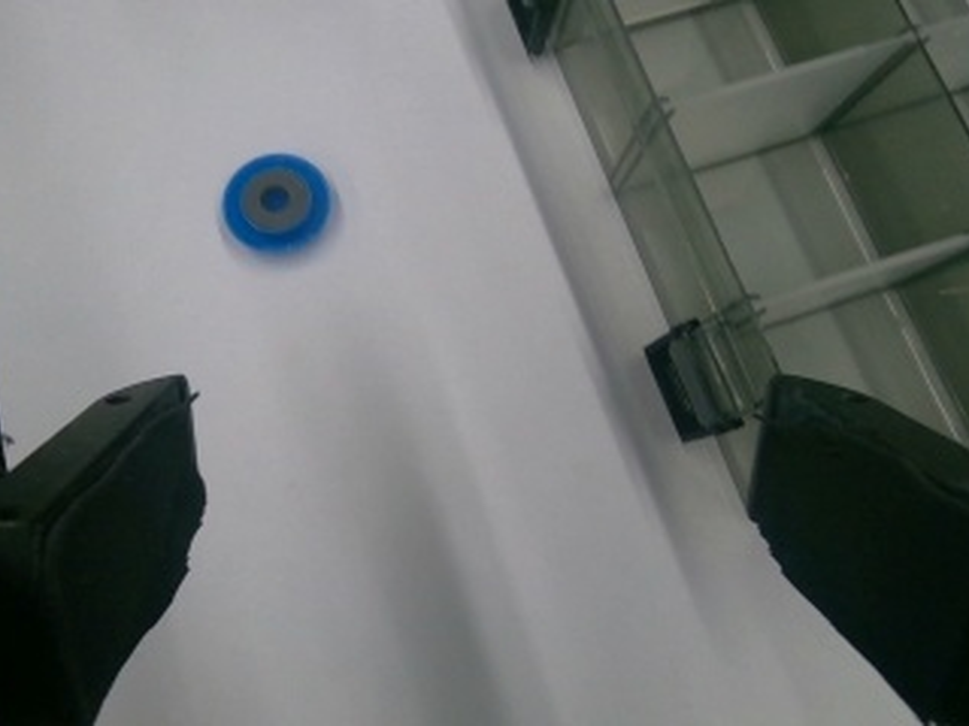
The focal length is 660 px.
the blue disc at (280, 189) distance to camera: 17.9 centimetres
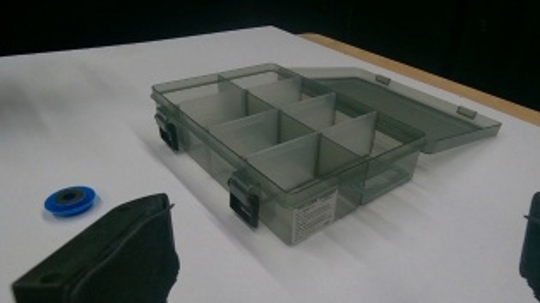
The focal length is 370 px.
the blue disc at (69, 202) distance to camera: 23.8 centimetres
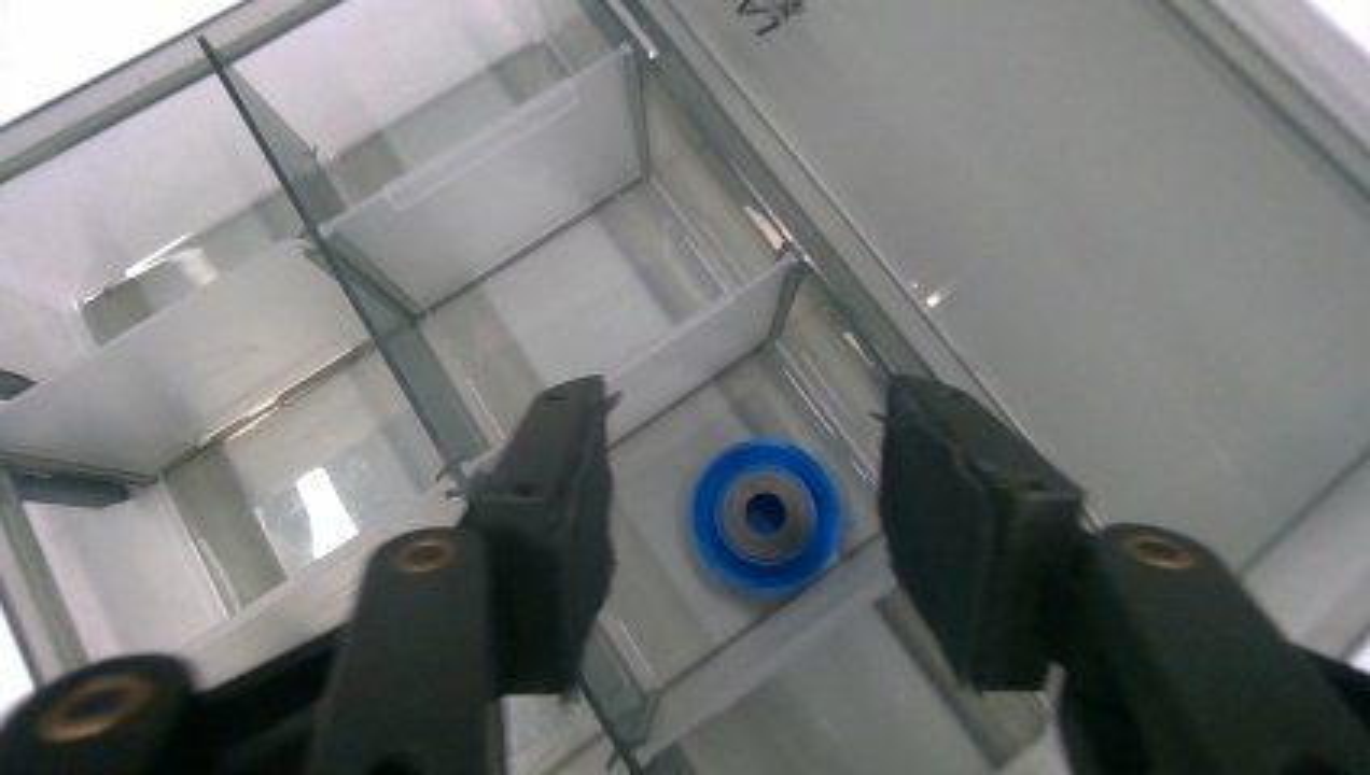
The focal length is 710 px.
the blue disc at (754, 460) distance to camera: 13.9 centimetres
